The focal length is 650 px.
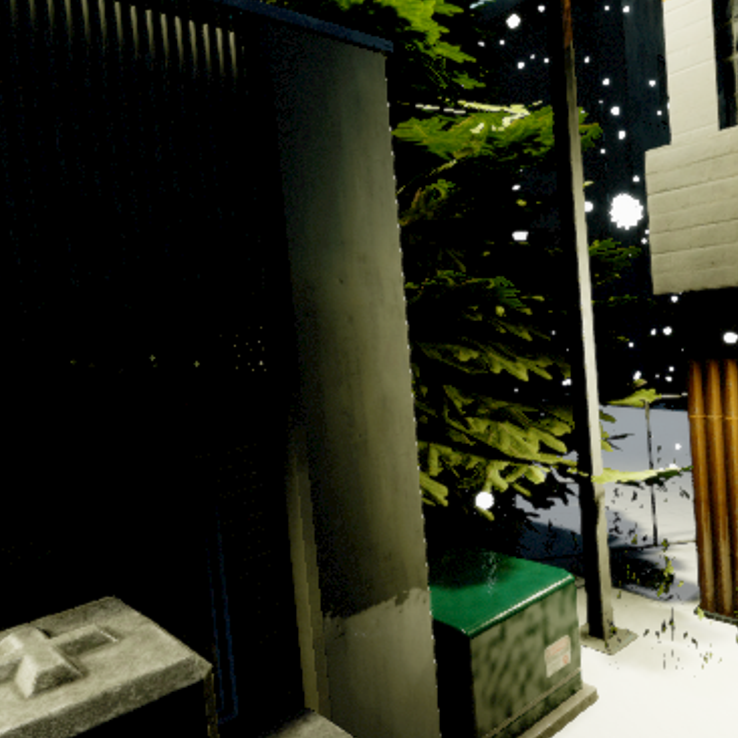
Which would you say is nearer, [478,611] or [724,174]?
[478,611]

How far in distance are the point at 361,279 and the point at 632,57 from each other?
22987mm

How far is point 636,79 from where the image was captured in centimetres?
2262

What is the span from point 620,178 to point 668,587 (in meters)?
18.9

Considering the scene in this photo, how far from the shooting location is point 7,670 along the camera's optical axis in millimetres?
2356

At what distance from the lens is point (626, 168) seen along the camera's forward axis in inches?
886

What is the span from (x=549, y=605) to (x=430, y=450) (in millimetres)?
1932

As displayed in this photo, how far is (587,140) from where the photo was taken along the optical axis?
24.4 ft

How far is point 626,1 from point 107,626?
25967 mm

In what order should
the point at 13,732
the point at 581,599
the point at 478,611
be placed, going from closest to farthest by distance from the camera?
the point at 13,732 → the point at 478,611 → the point at 581,599

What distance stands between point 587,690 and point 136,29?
5.78 meters

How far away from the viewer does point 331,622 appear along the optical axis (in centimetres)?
397

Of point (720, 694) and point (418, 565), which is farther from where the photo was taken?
point (720, 694)

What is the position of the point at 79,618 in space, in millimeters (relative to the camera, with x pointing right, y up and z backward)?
(-1263, -1087, -2846)

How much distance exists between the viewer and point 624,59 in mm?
22158

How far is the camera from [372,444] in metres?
4.20

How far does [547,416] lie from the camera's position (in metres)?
7.52

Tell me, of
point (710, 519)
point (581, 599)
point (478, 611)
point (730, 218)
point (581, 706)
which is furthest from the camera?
point (581, 599)

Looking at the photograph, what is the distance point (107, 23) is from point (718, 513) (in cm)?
692

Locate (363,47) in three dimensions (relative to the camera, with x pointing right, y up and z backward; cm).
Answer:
(-3, 209, -417)

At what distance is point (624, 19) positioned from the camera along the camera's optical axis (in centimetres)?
2213

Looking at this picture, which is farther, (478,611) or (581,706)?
(581,706)

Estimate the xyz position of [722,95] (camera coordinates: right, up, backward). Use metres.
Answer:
(3.52, 2.72, -6.34)
